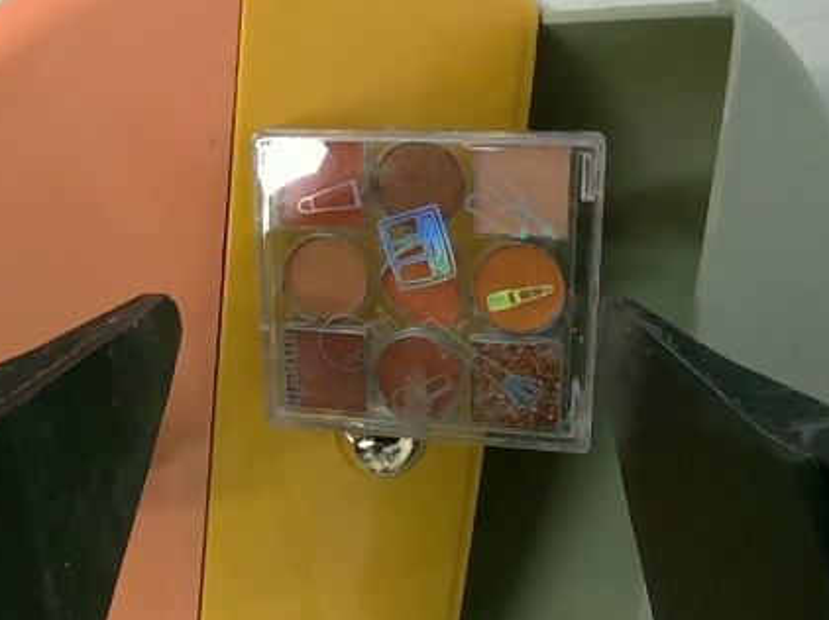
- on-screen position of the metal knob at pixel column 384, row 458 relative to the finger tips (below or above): below
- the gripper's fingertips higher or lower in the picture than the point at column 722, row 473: higher
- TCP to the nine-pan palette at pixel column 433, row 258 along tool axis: 1 centimetre
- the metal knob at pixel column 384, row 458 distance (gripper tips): 5 centimetres
